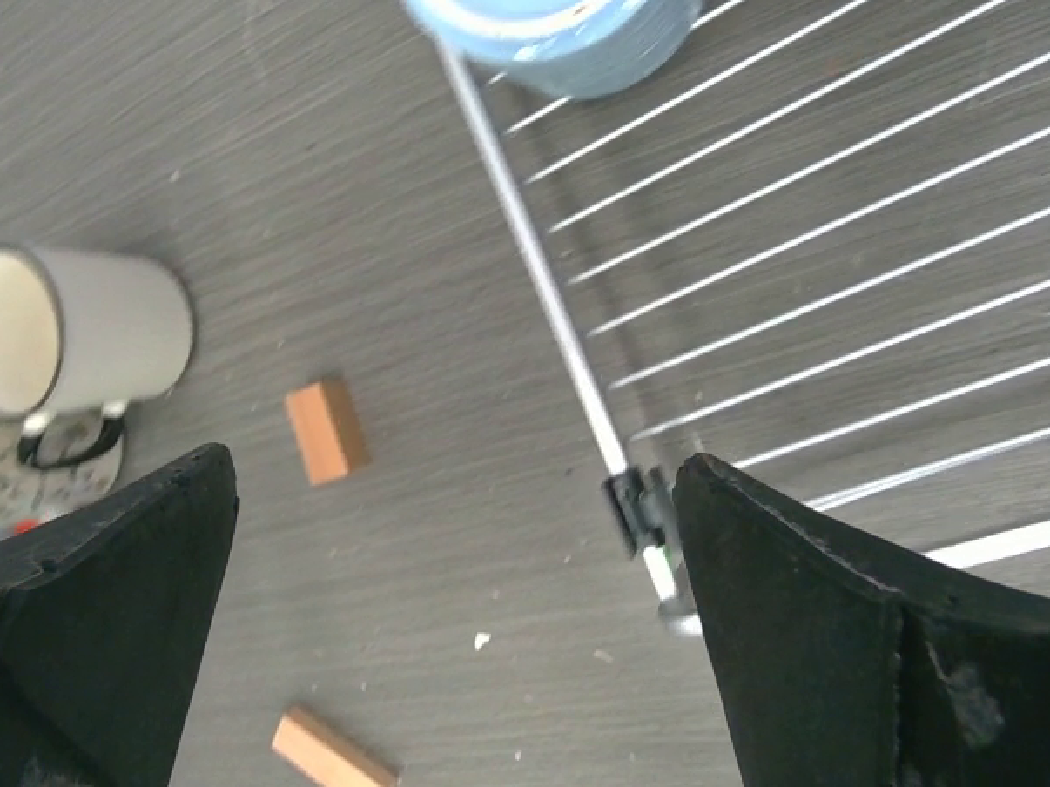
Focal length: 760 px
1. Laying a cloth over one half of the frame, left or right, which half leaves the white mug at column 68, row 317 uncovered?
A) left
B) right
B
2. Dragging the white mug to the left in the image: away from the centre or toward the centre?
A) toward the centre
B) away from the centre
B
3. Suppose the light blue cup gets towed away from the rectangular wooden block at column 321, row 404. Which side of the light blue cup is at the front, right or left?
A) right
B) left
A
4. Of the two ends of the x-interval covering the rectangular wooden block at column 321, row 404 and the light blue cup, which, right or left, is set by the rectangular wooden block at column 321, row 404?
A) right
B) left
B
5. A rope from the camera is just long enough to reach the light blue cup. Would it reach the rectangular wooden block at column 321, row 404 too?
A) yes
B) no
B
